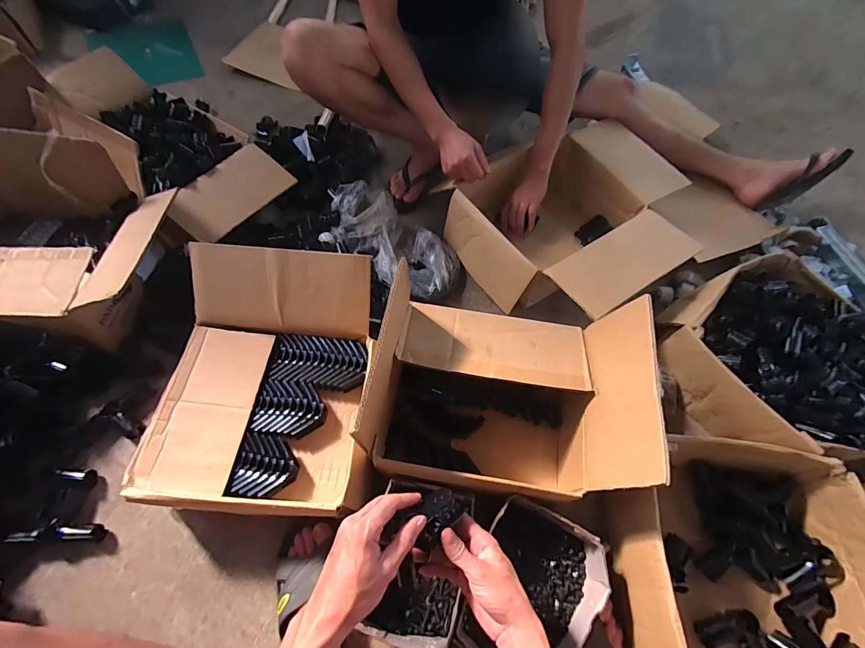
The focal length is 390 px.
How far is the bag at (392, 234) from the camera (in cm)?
89.9
